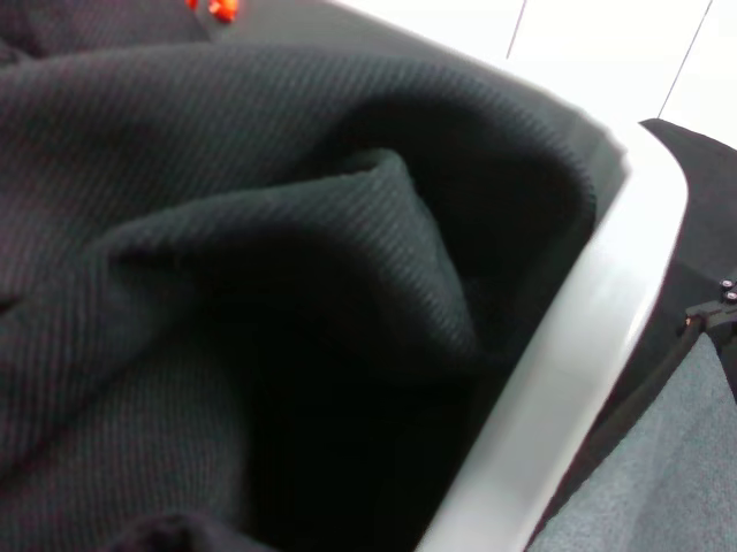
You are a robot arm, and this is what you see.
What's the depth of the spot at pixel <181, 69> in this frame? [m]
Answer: It's about 0.085 m away.
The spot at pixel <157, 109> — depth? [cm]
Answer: 8.3 cm, roughly.
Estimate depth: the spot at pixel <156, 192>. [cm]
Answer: The camera is 8.7 cm from the spot at pixel <156, 192>.
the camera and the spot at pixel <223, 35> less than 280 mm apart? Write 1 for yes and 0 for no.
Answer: 1
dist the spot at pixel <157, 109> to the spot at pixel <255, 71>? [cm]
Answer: Roughly 1.3 cm.
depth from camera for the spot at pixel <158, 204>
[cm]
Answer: Estimated at 8.7 cm.
